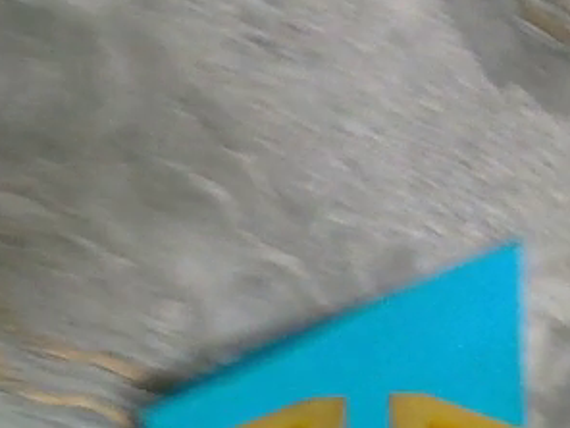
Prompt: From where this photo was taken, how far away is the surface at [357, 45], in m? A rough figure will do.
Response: Around 0.14 m.

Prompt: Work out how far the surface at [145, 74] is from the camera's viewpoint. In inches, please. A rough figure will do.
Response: That's 5 in.

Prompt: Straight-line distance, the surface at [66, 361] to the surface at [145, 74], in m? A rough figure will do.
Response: roughly 0.04 m

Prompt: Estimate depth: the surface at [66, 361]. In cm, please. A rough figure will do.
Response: Estimated at 12 cm.

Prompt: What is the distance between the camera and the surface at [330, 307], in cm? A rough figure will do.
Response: I'd estimate 15 cm.

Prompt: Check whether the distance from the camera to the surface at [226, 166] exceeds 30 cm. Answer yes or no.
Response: no

